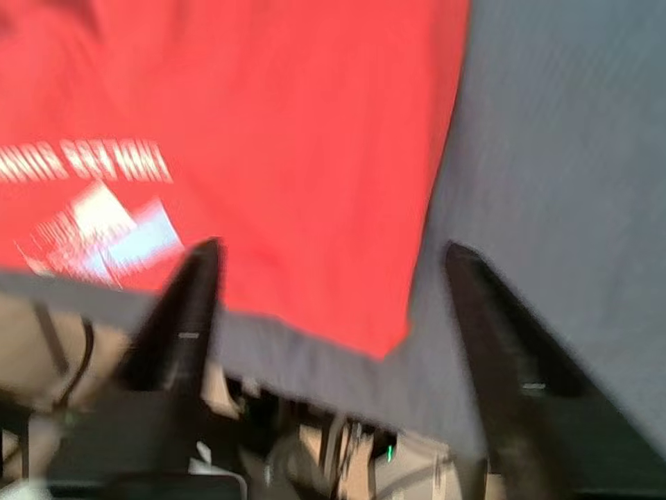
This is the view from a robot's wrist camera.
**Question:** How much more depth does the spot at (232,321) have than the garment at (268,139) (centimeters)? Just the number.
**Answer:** 7

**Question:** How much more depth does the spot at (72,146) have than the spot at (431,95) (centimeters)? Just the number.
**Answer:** 6

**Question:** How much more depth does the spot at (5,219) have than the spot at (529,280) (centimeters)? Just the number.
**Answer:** 8

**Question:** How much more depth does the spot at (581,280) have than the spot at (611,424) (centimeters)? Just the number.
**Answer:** 9

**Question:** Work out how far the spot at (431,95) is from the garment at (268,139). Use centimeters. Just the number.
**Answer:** 6

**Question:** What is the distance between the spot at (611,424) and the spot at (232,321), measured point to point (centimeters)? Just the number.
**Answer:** 20

